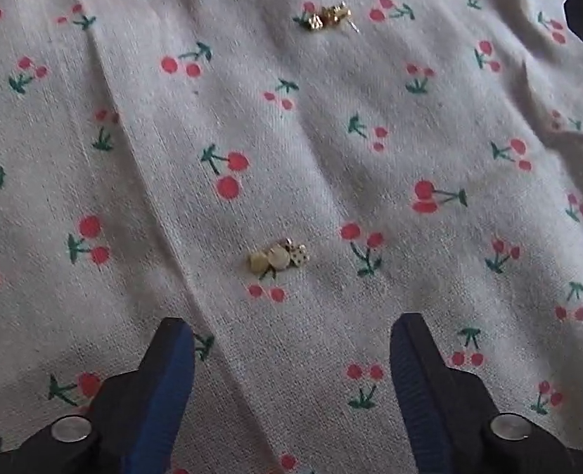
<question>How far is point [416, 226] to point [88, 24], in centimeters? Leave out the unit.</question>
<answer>12.4</answer>
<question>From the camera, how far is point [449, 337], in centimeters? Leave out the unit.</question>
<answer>14.7</answer>
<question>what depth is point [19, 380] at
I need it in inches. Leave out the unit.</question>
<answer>4.9</answer>
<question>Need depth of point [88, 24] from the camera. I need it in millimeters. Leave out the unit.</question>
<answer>149</answer>
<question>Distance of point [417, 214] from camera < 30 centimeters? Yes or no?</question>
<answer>Yes</answer>
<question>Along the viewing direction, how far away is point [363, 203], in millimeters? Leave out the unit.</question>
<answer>158</answer>
